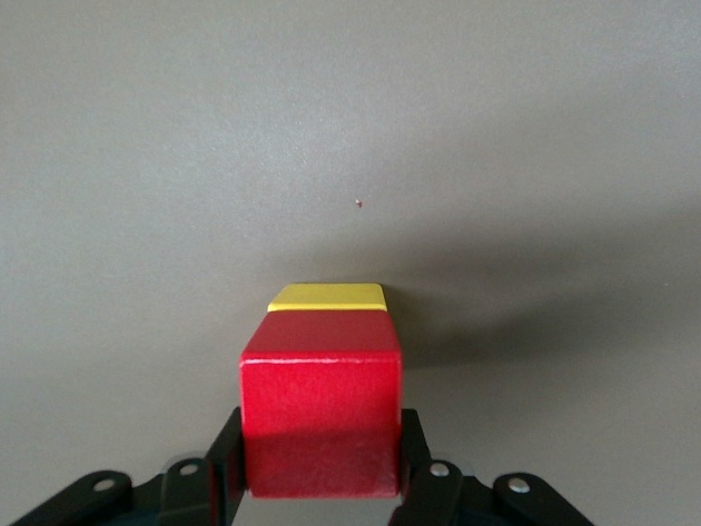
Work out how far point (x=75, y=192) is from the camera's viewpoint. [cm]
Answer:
Roughly 21.9 cm
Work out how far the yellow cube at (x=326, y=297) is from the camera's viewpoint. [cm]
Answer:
Roughly 19.6 cm
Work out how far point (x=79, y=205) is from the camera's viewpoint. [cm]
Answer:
Roughly 21.9 cm
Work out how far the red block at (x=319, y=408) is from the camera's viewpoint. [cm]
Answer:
Roughly 13.5 cm
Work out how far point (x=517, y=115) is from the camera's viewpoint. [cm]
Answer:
Roughly 20.8 cm
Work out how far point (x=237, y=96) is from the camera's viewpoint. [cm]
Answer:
Roughly 21.0 cm
